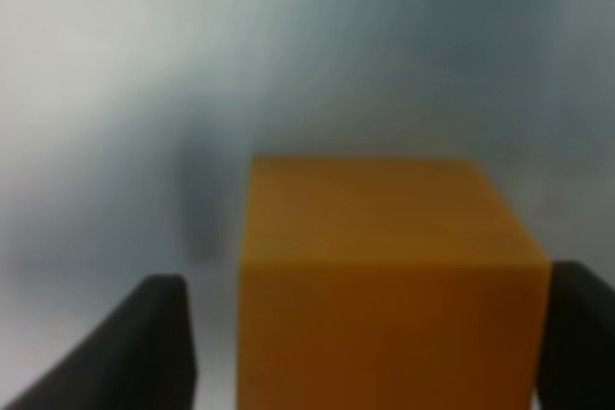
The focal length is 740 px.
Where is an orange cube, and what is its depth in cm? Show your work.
Pixel: (388, 277)
Opposite edges: (239, 283), (548, 283)
Size in the image = 548 − 239 = 309 px
Actual size ≈ 3.9 cm
Depth = focal length × actual size / size in the image = 740 × 3.9 / 309 = 9.3 cm
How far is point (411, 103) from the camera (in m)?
0.127
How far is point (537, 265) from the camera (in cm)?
9.5
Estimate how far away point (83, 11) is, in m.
0.118
